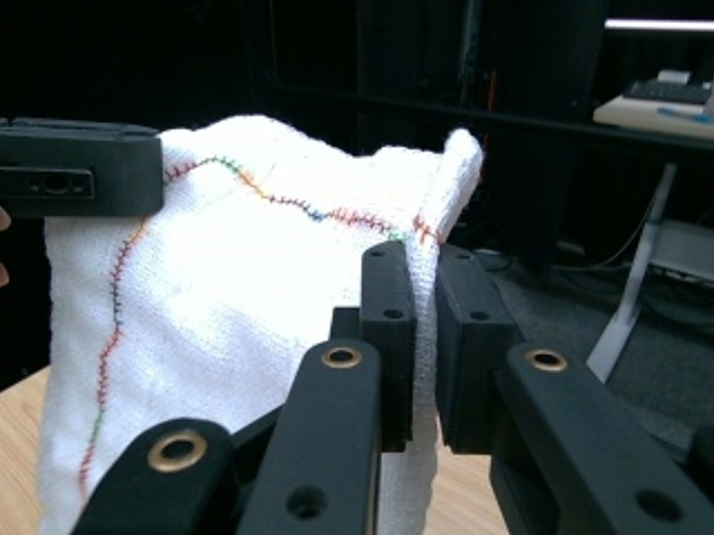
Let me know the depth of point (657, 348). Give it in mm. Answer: ~1456 mm
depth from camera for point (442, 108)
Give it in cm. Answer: ~106 cm
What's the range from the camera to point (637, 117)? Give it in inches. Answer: ~37 in
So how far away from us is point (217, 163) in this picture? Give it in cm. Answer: ~16 cm
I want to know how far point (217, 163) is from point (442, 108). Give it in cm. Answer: ~98 cm
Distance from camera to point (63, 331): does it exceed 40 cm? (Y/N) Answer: N
